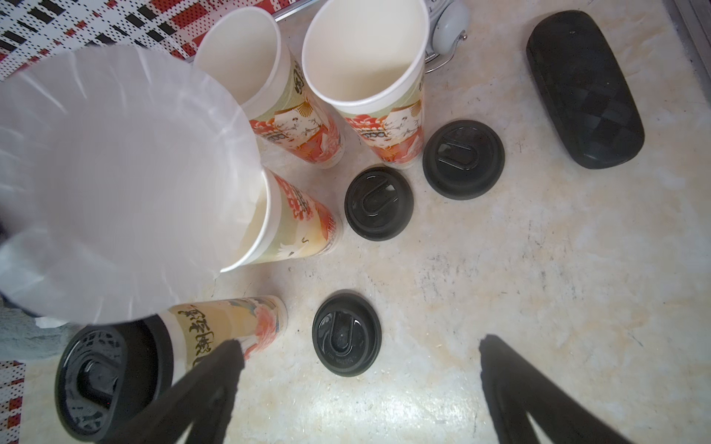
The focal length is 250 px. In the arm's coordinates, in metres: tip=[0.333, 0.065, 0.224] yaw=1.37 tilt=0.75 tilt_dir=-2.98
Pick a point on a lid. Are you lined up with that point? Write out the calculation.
Lid: pixel (463, 158)
Spot straight below the gripper: (415, 306)
Gap right in the picture ≈ 0.063 m
Gap up in the picture ≈ 0.156 m
Picture right, in the arm's axes = (cos(yaw), sin(yaw)) = (cos(1.37), sin(1.37)) = (0.199, 0.980)
Picture up, in the arm's axes = (-sin(yaw), cos(yaw)) = (-0.980, 0.199)
Move = gap right × picture right + gap up × picture up = 0.063 × (0.199, 0.980) + 0.156 × (-0.980, 0.199) = (-0.140, 0.093) m
New position = tip + move = (0.333, 0.065) + (-0.140, 0.093) = (0.193, 0.158) m
Length of the move = √((-0.140)² + 0.093²) = 0.168 m
Lined up (within 0.02 m)? 0.168 ≥ 0.02, so no
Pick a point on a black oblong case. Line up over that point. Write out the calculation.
Black oblong case: pixel (578, 76)
Spot straight below the gripper: (415, 306)
Gap right in the picture ≈ 0.172 m
Gap up in the picture ≈ 0.212 m
Picture right, in the arm's axes = (cos(yaw), sin(yaw)) = (cos(1.37), sin(1.37)) = (0.199, 0.980)
Picture up, in the arm's axes = (-sin(yaw), cos(yaw)) = (-0.980, 0.199)
Move = gap right × picture right + gap up × picture up = 0.172 × (0.199, 0.980) + 0.212 × (-0.980, 0.199) = (-0.174, 0.211) m
New position = tip + move = (0.333, 0.065) + (-0.174, 0.211) = (0.159, 0.276) m
Length of the move = √((-0.174)² + 0.211²) = 0.273 m
Lined up before moving (within 0.02 m)? 0.273 ≥ 0.02, so no
